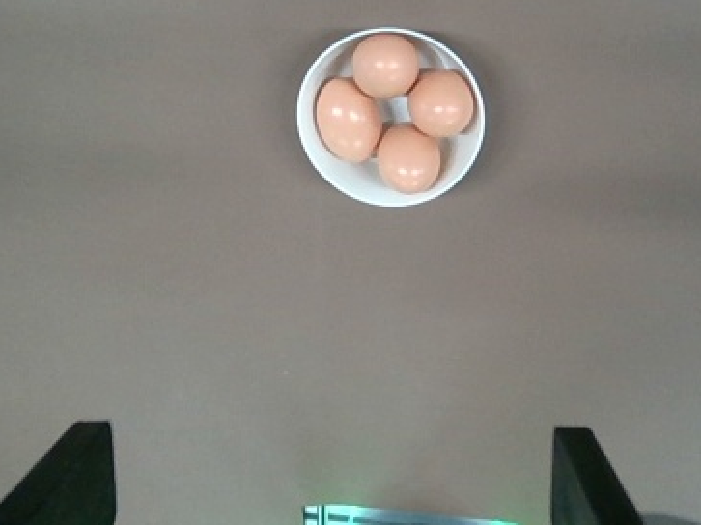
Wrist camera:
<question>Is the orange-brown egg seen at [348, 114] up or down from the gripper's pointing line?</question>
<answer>up</answer>
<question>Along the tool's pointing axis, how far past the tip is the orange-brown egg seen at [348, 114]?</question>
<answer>0.33 metres</answer>
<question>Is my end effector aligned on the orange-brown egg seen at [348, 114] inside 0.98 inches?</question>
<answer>nope</answer>
